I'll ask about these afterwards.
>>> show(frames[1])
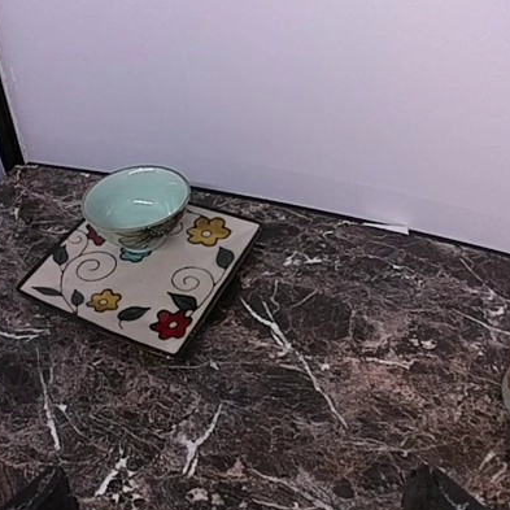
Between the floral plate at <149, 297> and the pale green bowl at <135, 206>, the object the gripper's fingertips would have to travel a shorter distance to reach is the floral plate.
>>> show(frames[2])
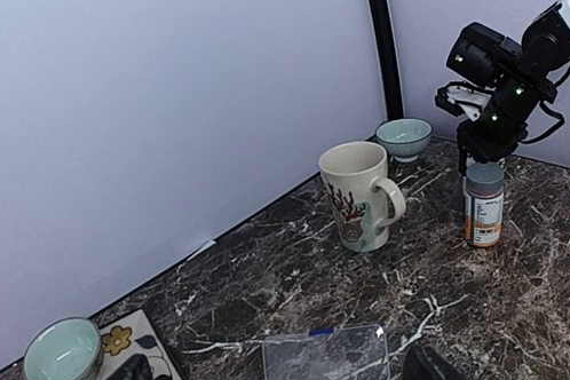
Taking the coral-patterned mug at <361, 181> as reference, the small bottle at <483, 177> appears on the right side in the photo.
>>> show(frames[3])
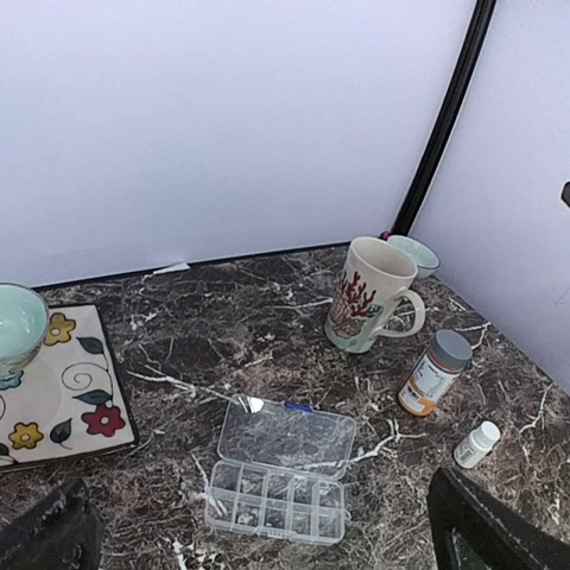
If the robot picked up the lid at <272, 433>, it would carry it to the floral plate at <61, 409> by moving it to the left in the frame.
